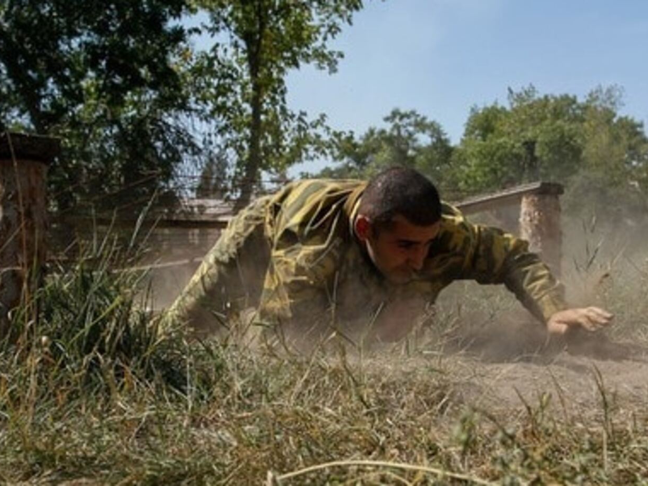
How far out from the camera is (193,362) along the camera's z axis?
98.0 inches

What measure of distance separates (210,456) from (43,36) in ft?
43.6

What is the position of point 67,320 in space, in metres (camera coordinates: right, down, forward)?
(-0.74, 0.22, 2.52)

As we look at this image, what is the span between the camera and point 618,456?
1.58 metres

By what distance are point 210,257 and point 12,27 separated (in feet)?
37.7

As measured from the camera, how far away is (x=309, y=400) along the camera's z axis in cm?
202

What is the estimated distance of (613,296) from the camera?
13.5ft

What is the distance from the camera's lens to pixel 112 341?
8.14ft

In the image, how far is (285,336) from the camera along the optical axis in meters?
2.99

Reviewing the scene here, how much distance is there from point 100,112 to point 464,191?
27.4 ft

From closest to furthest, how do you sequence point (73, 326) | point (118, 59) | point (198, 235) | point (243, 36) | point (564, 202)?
point (73, 326), point (198, 235), point (118, 59), point (243, 36), point (564, 202)

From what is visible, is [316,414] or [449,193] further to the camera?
[449,193]

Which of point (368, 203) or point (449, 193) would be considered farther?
point (449, 193)

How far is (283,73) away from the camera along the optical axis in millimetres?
19075

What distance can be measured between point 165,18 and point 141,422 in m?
13.1

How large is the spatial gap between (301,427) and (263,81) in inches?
671

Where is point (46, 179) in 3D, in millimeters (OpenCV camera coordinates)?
(-927, -213, 2928)

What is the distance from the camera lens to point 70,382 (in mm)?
2354

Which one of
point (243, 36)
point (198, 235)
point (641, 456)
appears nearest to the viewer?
point (641, 456)

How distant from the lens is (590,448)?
161cm

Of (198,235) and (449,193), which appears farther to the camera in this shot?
(449,193)

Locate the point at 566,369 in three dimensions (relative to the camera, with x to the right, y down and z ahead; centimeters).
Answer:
(77, 40, 274)

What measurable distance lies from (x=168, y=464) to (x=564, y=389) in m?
1.14
